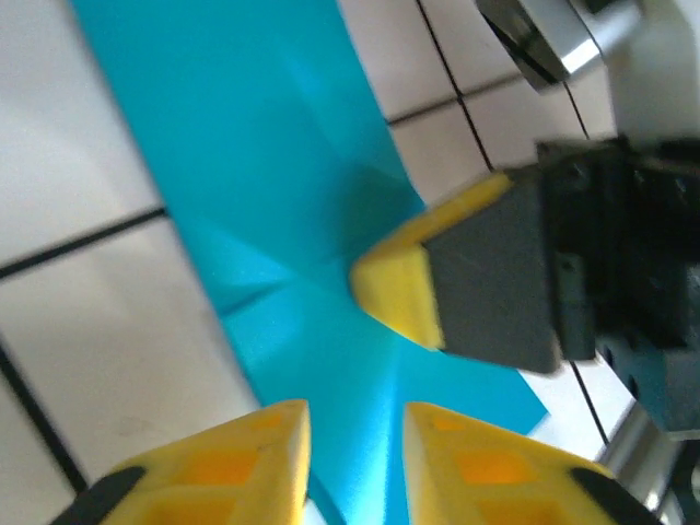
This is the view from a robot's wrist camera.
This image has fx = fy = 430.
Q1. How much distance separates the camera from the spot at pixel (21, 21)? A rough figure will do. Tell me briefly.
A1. The estimated depth of the spot at pixel (21, 21) from the camera is 12 cm.

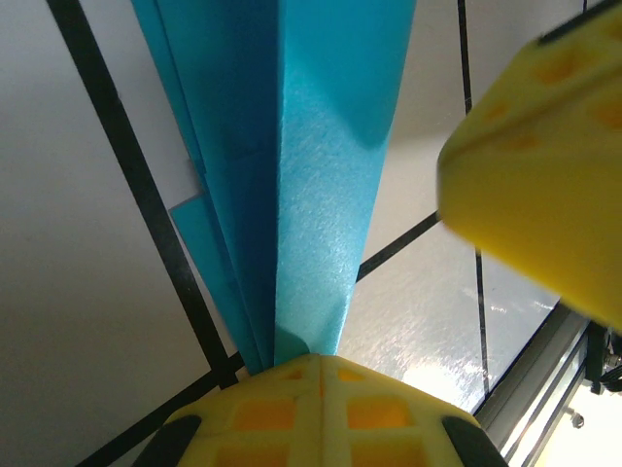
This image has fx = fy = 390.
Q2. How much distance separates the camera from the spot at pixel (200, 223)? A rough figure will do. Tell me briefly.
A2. The estimated depth of the spot at pixel (200, 223) from the camera is 7 cm.

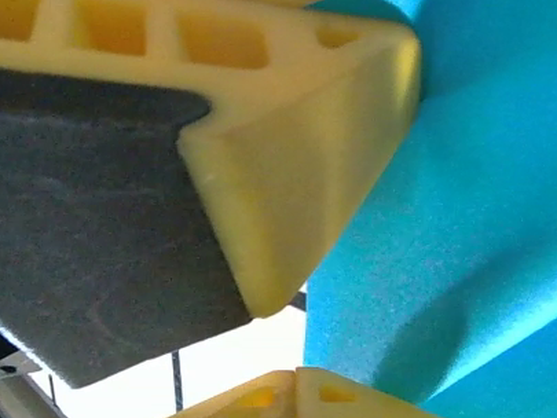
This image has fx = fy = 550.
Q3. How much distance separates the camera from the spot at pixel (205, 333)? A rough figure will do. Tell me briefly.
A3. The estimated depth of the spot at pixel (205, 333) from the camera is 8 cm.

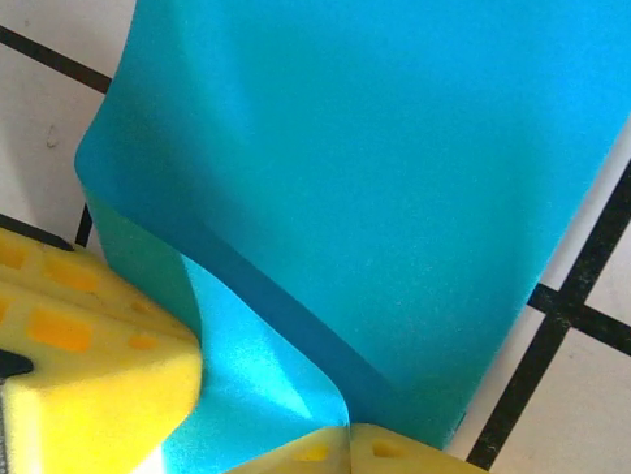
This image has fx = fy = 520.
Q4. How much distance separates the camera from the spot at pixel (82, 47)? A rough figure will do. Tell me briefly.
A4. The estimated depth of the spot at pixel (82, 47) from the camera is 12 cm.

